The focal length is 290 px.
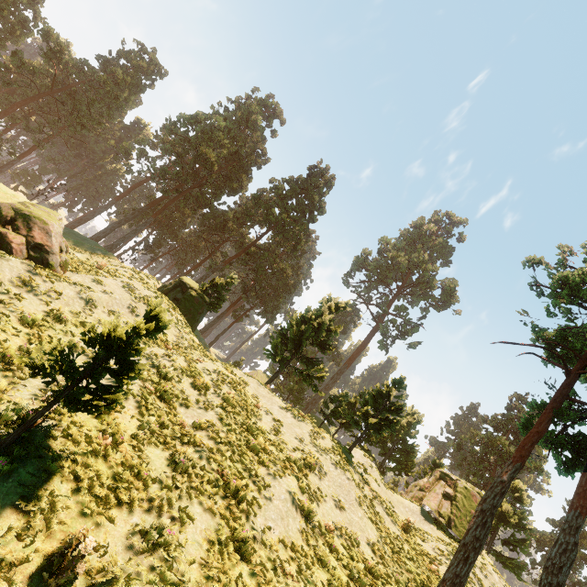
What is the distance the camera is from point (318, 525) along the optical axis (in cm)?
1012

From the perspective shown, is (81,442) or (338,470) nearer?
(81,442)

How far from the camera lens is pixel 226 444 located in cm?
1021

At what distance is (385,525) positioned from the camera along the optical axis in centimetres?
1423

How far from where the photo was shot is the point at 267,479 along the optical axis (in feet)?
32.8

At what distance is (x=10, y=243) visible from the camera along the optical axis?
12391 millimetres

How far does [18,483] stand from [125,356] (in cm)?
258

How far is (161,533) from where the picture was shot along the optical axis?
5.97 m

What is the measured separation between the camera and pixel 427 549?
15695 millimetres

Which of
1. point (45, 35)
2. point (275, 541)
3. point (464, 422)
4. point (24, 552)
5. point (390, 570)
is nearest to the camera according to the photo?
point (24, 552)

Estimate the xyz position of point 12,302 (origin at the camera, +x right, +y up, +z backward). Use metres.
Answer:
(-10.04, -0.31, -10.48)

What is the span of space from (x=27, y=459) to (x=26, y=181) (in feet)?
272

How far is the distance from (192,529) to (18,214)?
14907mm

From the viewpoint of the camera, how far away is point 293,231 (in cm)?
3953

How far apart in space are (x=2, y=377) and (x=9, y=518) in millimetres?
4650

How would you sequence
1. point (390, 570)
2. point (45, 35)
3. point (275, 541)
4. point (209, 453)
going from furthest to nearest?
point (45, 35) → point (390, 570) → point (209, 453) → point (275, 541)

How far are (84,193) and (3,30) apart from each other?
1168 inches

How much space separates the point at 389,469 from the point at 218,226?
4142 cm

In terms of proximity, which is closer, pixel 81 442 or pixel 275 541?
pixel 81 442

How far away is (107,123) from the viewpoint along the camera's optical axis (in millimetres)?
63219

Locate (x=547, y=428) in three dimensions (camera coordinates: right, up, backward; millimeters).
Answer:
(11145, -5945, -12898)

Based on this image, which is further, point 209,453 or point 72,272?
point 72,272

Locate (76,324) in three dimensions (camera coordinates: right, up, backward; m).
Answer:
(-8.66, -1.23, -11.72)
